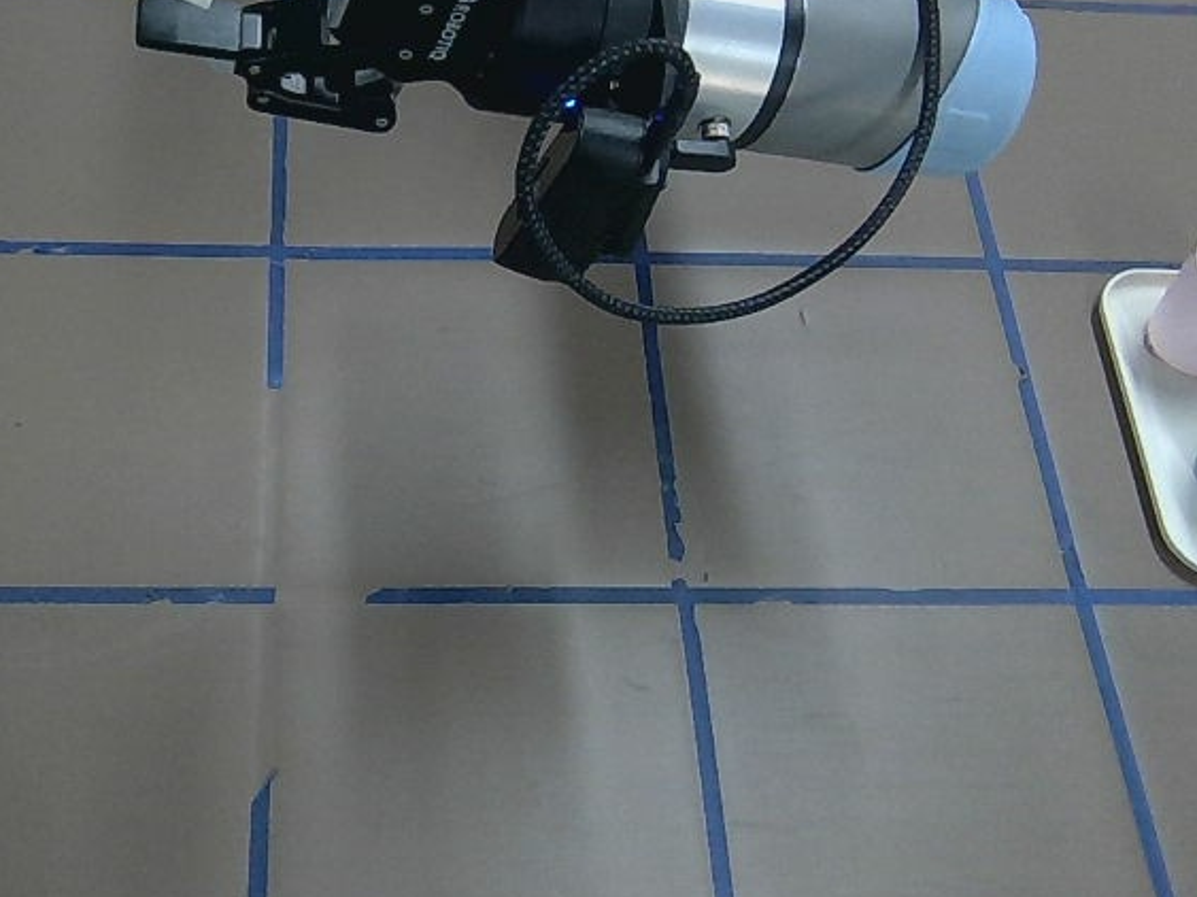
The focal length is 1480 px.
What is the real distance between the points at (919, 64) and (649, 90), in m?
0.10
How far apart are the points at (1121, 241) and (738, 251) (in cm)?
26.3
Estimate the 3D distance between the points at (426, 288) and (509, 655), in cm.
25.1
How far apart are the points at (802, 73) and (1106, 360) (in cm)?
53.4
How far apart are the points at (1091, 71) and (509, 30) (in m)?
0.75
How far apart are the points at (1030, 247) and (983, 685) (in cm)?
32.1
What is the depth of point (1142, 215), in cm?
102.3
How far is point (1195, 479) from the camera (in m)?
0.91
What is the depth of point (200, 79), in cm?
103.4
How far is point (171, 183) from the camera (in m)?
0.99
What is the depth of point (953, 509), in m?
0.90
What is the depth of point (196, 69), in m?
1.04
